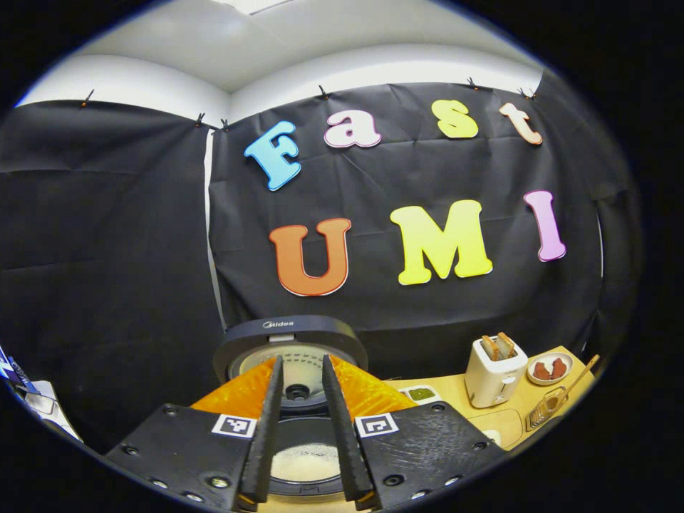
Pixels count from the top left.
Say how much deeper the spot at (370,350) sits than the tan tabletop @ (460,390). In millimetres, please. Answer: 259 millimeters.
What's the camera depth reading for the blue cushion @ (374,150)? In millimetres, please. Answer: Can't see any blue cushion.
